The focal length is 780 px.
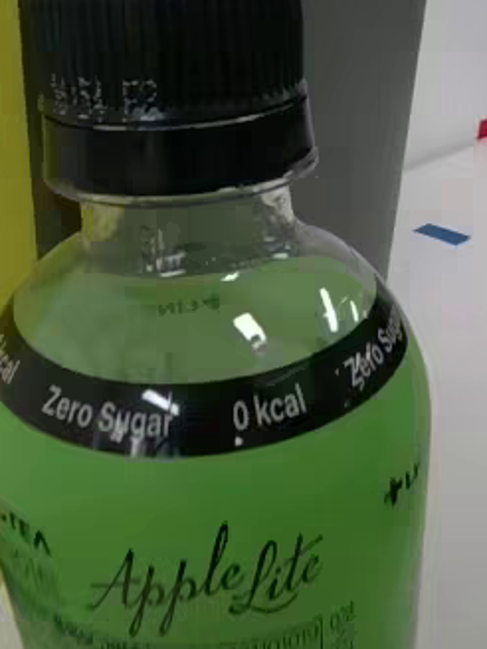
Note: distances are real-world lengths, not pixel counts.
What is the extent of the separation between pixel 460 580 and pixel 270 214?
0.220m

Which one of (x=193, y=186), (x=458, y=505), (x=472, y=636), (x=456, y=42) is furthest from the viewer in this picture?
(x=456, y=42)

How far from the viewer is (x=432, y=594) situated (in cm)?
26.6

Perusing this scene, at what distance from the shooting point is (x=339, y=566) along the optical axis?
0.301ft

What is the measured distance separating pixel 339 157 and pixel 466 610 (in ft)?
0.598

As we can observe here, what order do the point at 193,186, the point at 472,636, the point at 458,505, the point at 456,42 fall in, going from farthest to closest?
the point at 456,42, the point at 458,505, the point at 472,636, the point at 193,186

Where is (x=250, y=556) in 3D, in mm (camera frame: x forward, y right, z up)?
(86, 1, -26)

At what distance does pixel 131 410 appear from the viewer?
8.4 centimetres

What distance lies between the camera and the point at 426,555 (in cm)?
28.2

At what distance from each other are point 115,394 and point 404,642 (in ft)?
0.204

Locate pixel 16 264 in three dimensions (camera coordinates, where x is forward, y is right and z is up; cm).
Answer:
(25.6, -7.4, 2.0)

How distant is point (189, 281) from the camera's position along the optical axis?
88 mm

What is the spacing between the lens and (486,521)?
0.295 metres

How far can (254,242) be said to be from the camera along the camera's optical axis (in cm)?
9.0

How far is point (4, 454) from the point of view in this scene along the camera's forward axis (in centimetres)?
9.1

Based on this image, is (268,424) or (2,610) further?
(2,610)

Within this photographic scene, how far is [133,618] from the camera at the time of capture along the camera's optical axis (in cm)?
9.0

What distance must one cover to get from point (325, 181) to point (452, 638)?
0.595ft

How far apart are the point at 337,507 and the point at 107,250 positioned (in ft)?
0.129

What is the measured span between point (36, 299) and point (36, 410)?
0.015m

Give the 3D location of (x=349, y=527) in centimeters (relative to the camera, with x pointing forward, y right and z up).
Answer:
(9.0, 1.2, -2.4)

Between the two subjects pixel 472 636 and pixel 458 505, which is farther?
pixel 458 505

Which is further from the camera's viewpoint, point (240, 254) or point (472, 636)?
point (472, 636)
